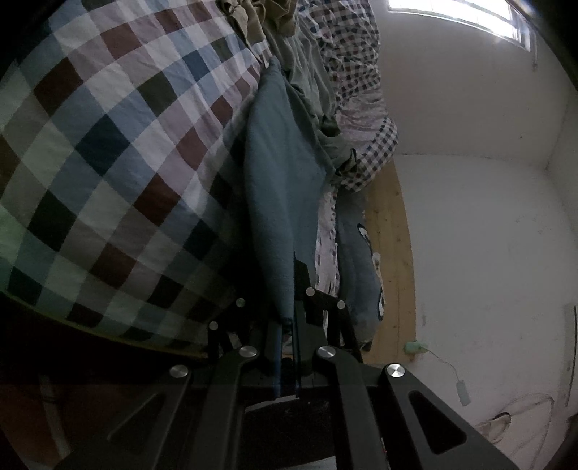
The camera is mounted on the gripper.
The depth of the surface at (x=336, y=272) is 0.783 meters.
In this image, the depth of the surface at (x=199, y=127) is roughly 0.136 meters.
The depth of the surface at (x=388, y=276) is 1.105 meters.
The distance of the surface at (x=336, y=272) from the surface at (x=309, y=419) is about 0.718 meters.
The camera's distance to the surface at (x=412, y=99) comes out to 1.067 meters.
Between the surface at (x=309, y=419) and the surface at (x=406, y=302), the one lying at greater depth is the surface at (x=406, y=302).
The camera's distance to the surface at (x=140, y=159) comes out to 0.098 meters.
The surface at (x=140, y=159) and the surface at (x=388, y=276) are 1.206 meters apart.
